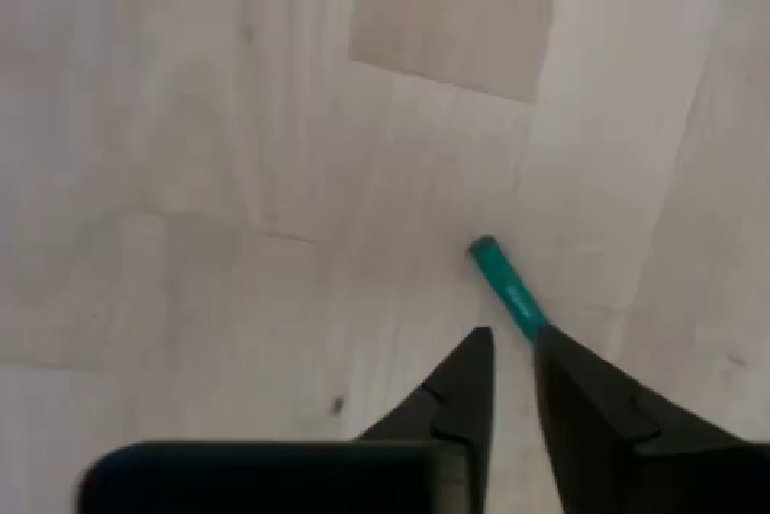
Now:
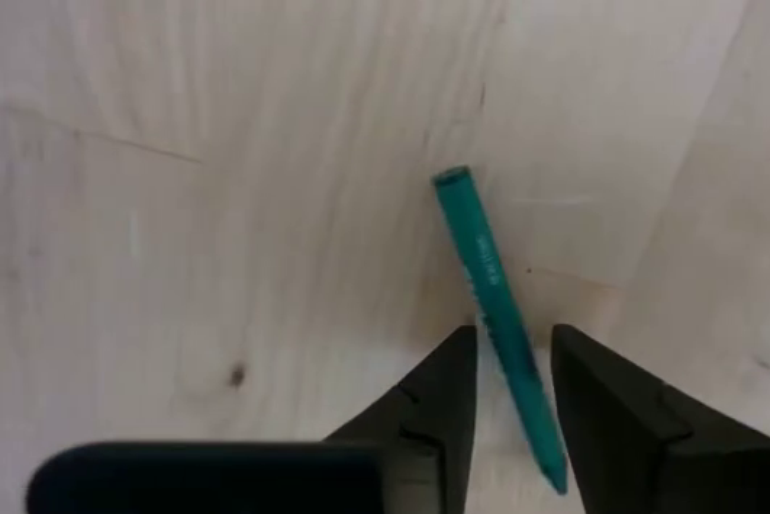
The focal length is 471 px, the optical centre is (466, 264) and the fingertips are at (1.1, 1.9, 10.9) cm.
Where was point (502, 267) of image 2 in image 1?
[535, 305]
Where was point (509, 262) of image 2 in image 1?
[540, 298]
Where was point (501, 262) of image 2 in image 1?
[533, 301]
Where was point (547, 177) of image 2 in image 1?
[561, 235]
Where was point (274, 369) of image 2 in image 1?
[367, 400]
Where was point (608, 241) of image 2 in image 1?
[611, 278]
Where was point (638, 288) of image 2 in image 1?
[637, 310]
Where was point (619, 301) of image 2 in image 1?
[625, 320]
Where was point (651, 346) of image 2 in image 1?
[652, 352]
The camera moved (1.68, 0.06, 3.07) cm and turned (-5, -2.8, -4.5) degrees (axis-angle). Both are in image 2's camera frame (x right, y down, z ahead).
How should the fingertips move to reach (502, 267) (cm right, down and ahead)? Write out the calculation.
In image 1: (535, 305)
Lens distortion: small
With the camera's turn undone = (535, 305) rotated by (5, 2.8, 4.5) degrees = (557, 270)
Parallax in x = 557 − 502 = 55 px
Pixels from centre = 557 − 466 = 91 px
Depth = (focal length × move right − pixels from centre × move ahead) / parallax = (471 × 1.68 − 91 × 3.07) / 55 = (791.28 − 279.37) / 55 = 511.91 / 55 = 9.3 cm
Right of the camera = (x − centre x) × depth / focal length = (502 − 466) × 9.3 / 471 = 0.7 cm
Down from the camera = (y − centre y) × depth / focal length = (267 − 264) × 9.3 / 471 = 0.1 cm
From the fingertips = (right, down, depth) − fingertips = (0.7, 0.1, 9.3) − (1.1, 1.9, 10.9) = (-0.4, -1.8, -1.6) cm
Between the fingers? no
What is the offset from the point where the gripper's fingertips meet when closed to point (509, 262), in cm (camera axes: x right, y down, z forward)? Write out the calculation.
In image 1: (540, 298)
Lens distortion: small
With the camera's turn undone = (540, 298) rotated by (5, 2.8, 4.5) degrees = (562, 264)
Parallax in x = 562 − 509 = 53 px
Pixels from centre = 562 − 466 = 96 px
Depth = (focal length × move right − pixels from centre × move ahead) / parallax = (471 × 1.68 − 96 × 3.07) / 53 = (791.28 − 294.72) / 53 = 496.56 / 53 = 9.4 cm
Right of the camera = (x − centre x) × depth / focal length = (509 − 466) × 9.4 / 471 = 0.9 cm
Down from the camera = (y − centre y) × depth / focal length = (262 − 264) × 9.4 / 471 = 0.0 cm
From the fingertips = (right, down, depth) − fingertips = (0.9, 0.0, 9.4) − (1.1, 1.9, 10.9) = (-0.2, -1.9, -1.5) cm
Between the fingers? no
